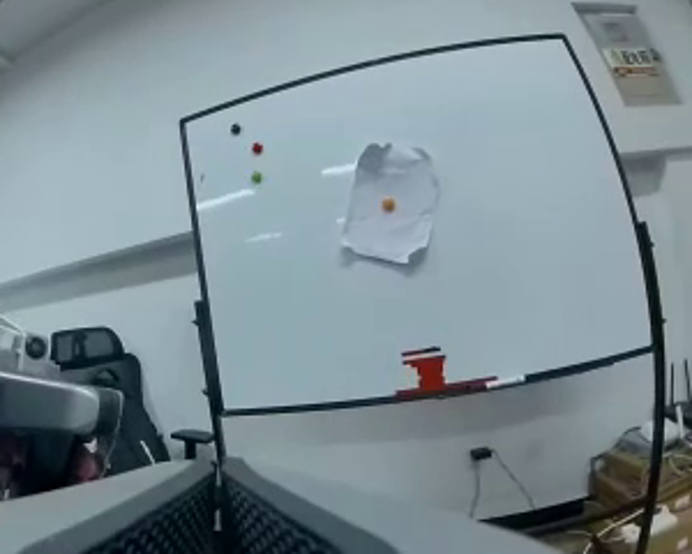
The camera sees pixel 326,123 at a depth of 92 centimeters.
The camera sees pixel 490,128 at a depth of 92 centimeters.
The camera sees pixel 471,372 at a depth of 87 centimeters.
